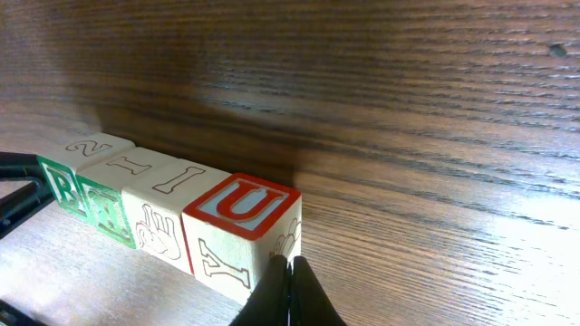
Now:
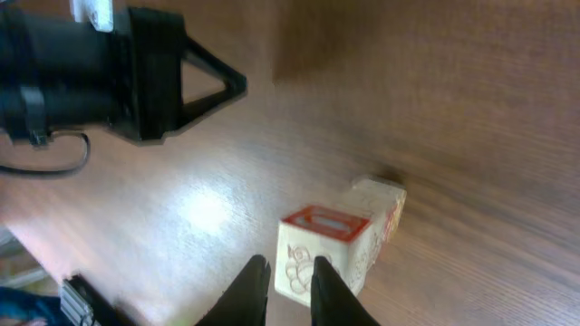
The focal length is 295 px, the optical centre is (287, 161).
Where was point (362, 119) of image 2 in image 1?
[32, 43]
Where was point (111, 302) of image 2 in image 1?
[28, 316]
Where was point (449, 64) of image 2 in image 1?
out of view
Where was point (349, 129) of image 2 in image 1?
[33, 63]
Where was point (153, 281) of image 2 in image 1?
[35, 289]
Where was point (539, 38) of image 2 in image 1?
out of view
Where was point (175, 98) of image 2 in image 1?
moved
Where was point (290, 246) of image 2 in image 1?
moved
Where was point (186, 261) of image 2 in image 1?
[38, 263]
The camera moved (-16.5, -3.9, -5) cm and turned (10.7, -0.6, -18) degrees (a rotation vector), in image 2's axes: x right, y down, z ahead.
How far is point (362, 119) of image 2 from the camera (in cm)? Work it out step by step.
Match in image 1: (32, 43)
Lens distortion: small
With the camera's turn undone = (32, 43) rotated by (-10.7, 0.6, 18) degrees = (93, 38)
Parallax in x = 93 − 362 = -269 px
Pixels from centre = 93 − 287 = -194 px
Depth = (focal length × move right − pixels from centre × move ahead) / parallax = (295 × (-16.5) − (-194) × (-5)) / (-269) = (-4867.5 − 970) / (-269) = -5837.5 / (-269) = 21.7 cm
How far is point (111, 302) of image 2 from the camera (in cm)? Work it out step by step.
Match in image 1: (28, 316)
Lens distortion: small
With the camera's turn undone = (28, 316) rotated by (-10.7, 0.6, 18) degrees = (-38, 291)
Parallax in x = -38 − 111 = -149 px
Pixels from centre = -38 − 287 = -325 px
Depth = (focal length × move right − pixels from centre × move ahead) / parallax = (295 × (-16.5) − (-325) × (-5)) / (-149) = (-4867.5 − 1625) / (-149) = -6492.5 / (-149) = 43.6 cm
